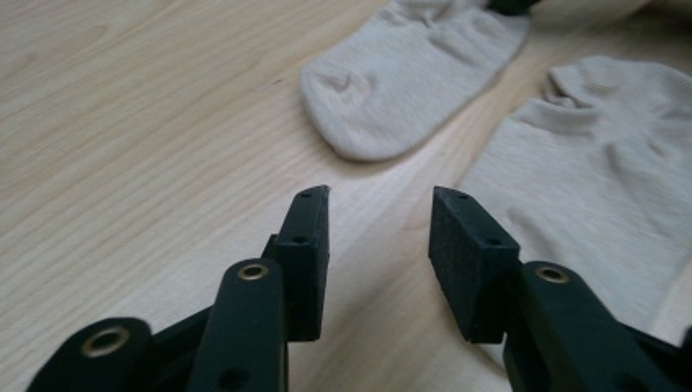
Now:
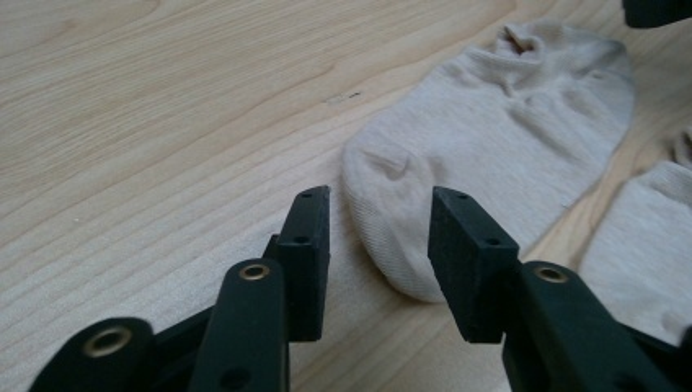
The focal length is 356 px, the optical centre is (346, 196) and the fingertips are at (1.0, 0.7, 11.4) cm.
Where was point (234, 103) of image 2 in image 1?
[176, 103]
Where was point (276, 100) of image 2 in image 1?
[211, 95]
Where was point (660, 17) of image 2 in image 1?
out of view
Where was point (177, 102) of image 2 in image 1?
[128, 108]
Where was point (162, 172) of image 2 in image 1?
[121, 165]
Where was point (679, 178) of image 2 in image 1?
[539, 110]
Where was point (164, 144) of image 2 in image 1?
[120, 143]
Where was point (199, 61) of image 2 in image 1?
[145, 72]
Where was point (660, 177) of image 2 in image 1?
[526, 111]
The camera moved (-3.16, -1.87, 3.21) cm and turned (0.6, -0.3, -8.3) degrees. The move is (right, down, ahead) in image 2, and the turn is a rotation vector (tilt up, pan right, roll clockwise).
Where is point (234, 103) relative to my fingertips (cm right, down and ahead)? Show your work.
Same point in image 1: (176, 103)
Lens distortion: small
Corrected for the turn = (176, 103) rotated by (-0.6, 0.3, 8.3) degrees = (194, 84)
Shift in x = 194 - 234 = -40 px
Pixels from centre = 194 - 346 = -152 px
Depth = (focal length × move right - pixels from centre × move ahead) / shift = (356 × (-3.16) - (-152) × 3.21) / (-40) = (-1124.96 - (-487.92)) / (-40) = -637.04 / (-40) = 15.9 cm
Right of the camera = (x - centre x) × depth / focal length = (234 - 346) × 15.9 / 356 = -5.0 cm
Down from the camera = (y - centre y) × depth / focal length = (103 - 196) × 15.9 / 356 = -4.2 cm
From the fingertips = (right, down, depth) - fingertips = (-5.0, -4.2, 15.9) - (1.0, 0.7, 11.4) = (-6.0, -4.9, 4.5) cm
Between the fingers? no
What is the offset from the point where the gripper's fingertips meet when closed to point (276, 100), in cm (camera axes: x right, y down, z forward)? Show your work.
Same point in image 1: (211, 95)
Lens distortion: small
Corrected for the turn = (211, 95) rotated by (-0.6, 0.3, 8.3) degrees = (229, 81)
Shift in x = 229 - 276 = -47 px
Pixels from centre = 229 - 346 = -117 px
Depth = (focal length × move right - pixels from centre × move ahead) / shift = (356 × (-3.16) - (-117) × 3.21) / (-47) = (-1124.96 - (-375.57)) / (-47) = -749.39 / (-47) = 15.9 cm
Right of the camera = (x - centre x) × depth / focal length = (276 - 346) × 15.9 / 356 = -3.1 cm
Down from the camera = (y - centre y) × depth / focal length = (100 - 196) × 15.9 / 356 = -4.3 cm
From the fingertips = (right, down, depth) - fingertips = (-3.1, -4.3, 15.9) - (1.0, 0.7, 11.4) = (-4.1, -5.0, 4.5) cm
Between the fingers? no
